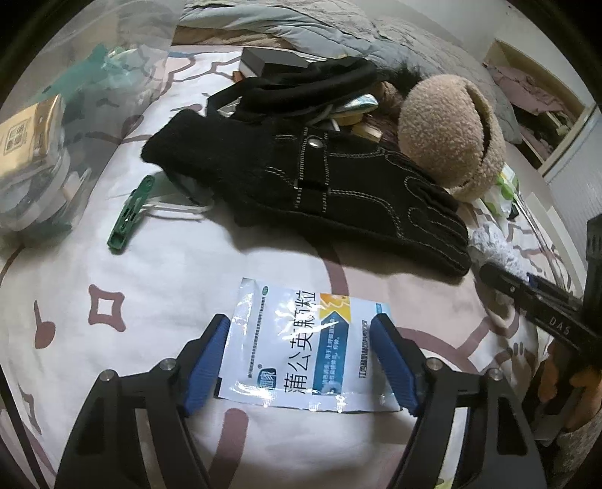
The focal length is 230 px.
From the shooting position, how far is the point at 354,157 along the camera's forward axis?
0.544ft

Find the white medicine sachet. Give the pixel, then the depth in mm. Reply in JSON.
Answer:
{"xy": [307, 348], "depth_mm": 111}

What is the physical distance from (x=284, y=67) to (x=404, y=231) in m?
0.27

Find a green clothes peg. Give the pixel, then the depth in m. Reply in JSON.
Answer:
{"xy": [132, 213], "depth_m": 0.118}

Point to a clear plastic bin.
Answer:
(41, 151)

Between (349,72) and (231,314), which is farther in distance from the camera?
(349,72)

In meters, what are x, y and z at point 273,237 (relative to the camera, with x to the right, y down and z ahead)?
(-0.016, -0.013, 0.147)

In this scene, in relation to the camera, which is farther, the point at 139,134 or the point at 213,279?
the point at 139,134

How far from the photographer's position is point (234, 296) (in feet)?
0.40

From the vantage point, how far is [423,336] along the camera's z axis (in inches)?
5.12

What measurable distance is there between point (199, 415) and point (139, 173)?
0.18 meters

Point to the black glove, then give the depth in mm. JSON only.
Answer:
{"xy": [320, 188], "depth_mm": 140}

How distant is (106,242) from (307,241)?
139 millimetres

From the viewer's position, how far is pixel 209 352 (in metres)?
0.08

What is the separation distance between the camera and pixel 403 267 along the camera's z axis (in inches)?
6.11

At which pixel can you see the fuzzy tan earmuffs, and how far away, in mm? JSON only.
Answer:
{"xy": [452, 132], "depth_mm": 160}

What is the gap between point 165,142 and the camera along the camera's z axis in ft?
0.39

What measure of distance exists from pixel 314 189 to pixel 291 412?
0.13 meters

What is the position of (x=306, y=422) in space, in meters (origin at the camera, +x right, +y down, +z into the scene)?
(0.004, 0.081, 0.092)

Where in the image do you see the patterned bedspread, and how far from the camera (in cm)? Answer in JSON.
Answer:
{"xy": [158, 278], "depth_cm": 11.3}

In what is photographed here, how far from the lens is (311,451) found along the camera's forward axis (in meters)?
0.08

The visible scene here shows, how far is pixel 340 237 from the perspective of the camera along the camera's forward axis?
0.456 feet
